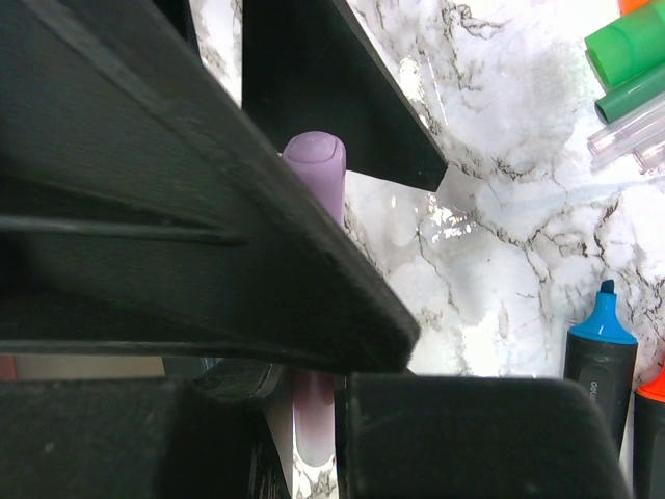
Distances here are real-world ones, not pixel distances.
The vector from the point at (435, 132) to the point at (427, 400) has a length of twenty-two centimetres.
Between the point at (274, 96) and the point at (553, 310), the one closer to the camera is the point at (274, 96).
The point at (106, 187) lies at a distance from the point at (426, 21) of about twenty-three centimetres.
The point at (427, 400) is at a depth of three centimetres.
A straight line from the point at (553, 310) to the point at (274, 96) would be seventeen centimetres long.
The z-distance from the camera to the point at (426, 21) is twenty-three centimetres.
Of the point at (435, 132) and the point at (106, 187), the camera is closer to the point at (106, 187).
